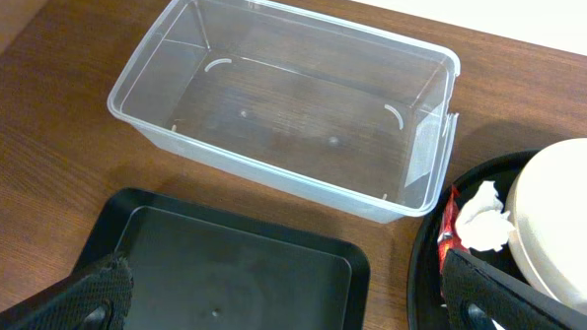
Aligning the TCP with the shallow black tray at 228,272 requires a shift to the left.
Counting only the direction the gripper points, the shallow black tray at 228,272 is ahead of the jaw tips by 17.3cm.
